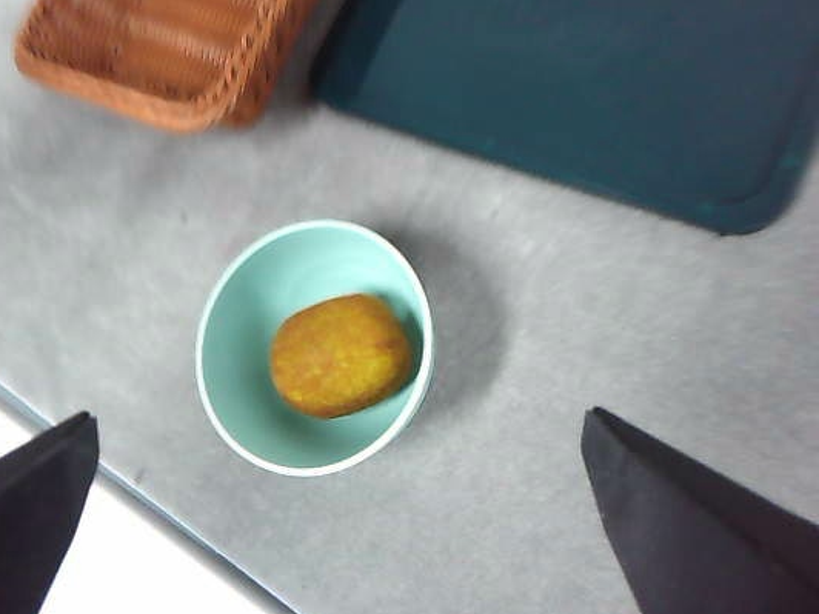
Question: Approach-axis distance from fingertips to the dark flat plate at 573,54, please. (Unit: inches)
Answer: 11.0 in.

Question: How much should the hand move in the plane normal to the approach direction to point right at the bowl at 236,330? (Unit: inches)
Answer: Left 2.1 in, down 3.4 in.

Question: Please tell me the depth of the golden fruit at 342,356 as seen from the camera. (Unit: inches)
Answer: 12.8 in.

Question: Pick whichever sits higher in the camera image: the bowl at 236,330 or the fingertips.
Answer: The bowl at 236,330.

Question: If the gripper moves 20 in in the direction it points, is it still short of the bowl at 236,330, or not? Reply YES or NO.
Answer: NO.

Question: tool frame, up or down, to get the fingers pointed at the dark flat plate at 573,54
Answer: Up.

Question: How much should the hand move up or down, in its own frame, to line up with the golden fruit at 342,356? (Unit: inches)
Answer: Down 3.3 in.

